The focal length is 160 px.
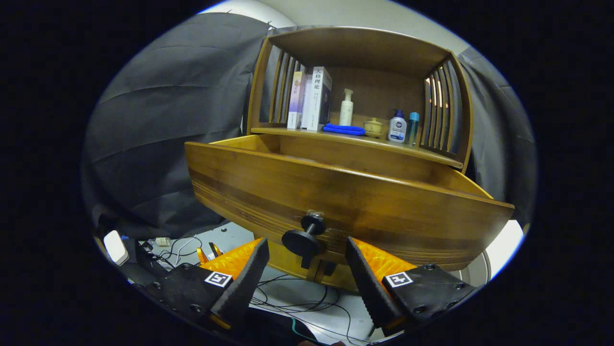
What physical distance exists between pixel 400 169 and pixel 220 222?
118.7 centimetres

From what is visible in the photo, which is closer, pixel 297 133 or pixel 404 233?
pixel 404 233

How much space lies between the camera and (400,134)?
1.557 feet

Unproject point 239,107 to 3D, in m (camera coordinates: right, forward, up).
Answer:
(-0.475, 0.872, 0.547)

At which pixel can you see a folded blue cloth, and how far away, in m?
[343,129], 0.480 m

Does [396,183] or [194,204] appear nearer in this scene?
[396,183]

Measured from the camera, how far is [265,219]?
0.19 meters

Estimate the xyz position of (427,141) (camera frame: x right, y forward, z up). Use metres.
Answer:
(0.437, 0.448, 0.163)

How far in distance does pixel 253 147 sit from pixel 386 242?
0.39 meters

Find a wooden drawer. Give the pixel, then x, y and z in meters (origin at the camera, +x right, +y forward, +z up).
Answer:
[336, 197], at (0.024, 0.141, -0.019)

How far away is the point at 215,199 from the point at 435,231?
0.32 meters

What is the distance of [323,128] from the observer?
506 millimetres

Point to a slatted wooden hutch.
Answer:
[365,53]

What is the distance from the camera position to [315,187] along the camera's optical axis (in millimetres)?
145

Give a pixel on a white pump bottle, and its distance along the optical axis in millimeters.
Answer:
(347, 108), 508 millimeters

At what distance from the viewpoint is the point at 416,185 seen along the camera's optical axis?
10.9 centimetres

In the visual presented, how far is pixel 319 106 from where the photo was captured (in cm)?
45.6

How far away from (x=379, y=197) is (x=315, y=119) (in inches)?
16.70

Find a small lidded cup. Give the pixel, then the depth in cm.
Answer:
(373, 126), 50.1 cm

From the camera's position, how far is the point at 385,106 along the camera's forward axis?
53.3 cm

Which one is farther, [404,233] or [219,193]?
[219,193]

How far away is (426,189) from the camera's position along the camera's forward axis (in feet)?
0.35
